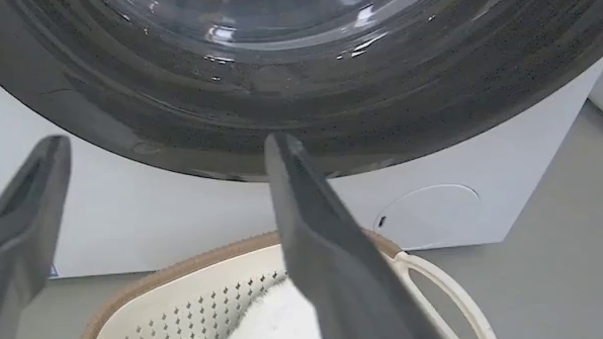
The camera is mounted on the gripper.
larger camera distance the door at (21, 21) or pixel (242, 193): Pixel (242, 193)
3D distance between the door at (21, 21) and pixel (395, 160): 0.307 m
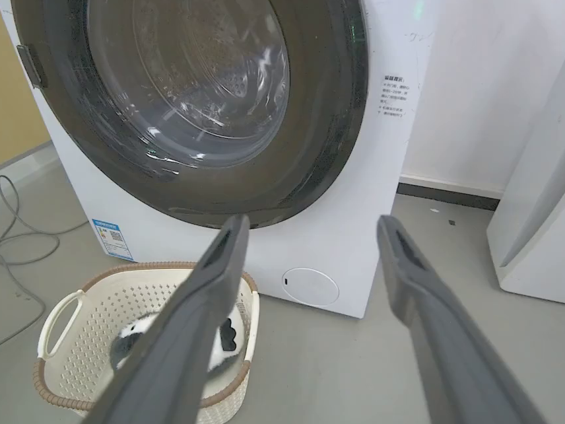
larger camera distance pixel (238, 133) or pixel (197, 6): Pixel (238, 133)
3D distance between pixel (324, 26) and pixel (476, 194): 0.824 m
